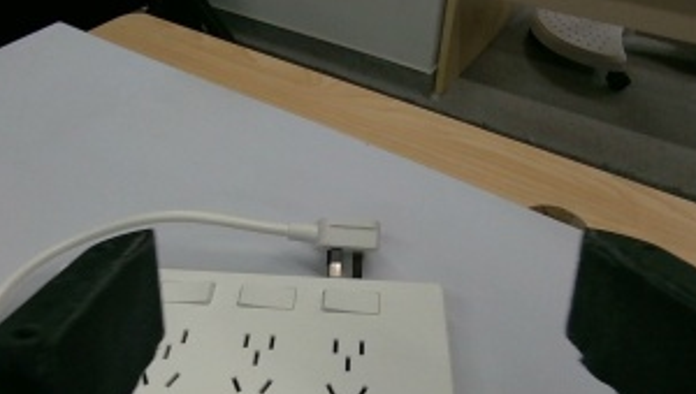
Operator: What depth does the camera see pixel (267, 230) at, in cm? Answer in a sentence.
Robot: The depth of pixel (267, 230) is 29 cm.
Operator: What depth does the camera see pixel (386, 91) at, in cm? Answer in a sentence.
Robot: The depth of pixel (386, 91) is 158 cm.
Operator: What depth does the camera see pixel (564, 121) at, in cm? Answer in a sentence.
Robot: The depth of pixel (564, 121) is 151 cm.
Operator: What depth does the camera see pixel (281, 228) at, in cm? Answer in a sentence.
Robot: The depth of pixel (281, 228) is 29 cm.
